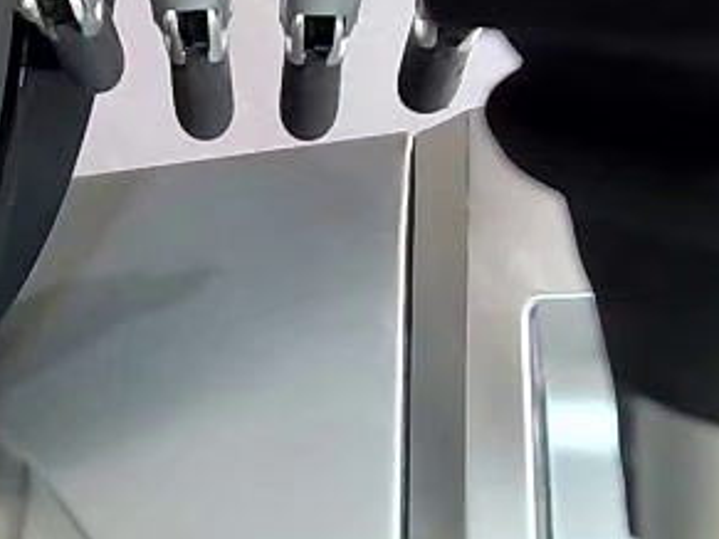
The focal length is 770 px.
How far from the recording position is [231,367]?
0.725ft

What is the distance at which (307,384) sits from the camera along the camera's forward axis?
0.704ft

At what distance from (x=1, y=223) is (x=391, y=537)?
122 millimetres

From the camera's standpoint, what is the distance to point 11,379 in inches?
9.34

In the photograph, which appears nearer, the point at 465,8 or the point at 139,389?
the point at 465,8

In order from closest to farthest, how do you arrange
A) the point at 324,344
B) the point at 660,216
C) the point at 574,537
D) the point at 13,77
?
the point at 660,216
the point at 13,77
the point at 574,537
the point at 324,344

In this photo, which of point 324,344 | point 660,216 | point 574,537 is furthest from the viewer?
point 324,344

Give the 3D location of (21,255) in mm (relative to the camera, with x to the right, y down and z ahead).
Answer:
(-84, -3, 183)

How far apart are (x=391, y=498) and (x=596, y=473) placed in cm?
5.0

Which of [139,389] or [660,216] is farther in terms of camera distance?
[139,389]

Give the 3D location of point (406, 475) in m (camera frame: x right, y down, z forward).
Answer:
(0.011, 0.053, 0.202)

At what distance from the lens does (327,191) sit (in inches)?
9.11

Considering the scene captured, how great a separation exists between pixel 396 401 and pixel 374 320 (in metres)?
0.02

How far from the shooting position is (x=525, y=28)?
0.217ft

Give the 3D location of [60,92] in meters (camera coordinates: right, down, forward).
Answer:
(-0.066, -0.039, 0.163)

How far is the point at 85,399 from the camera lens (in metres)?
0.23

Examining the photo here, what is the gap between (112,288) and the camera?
23.7cm

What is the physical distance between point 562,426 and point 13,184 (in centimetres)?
14.3

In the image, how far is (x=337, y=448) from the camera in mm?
208

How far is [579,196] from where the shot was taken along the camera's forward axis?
7.2cm

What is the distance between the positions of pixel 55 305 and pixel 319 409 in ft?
0.31

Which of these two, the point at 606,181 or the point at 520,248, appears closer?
the point at 606,181

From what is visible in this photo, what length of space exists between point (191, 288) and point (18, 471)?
78mm
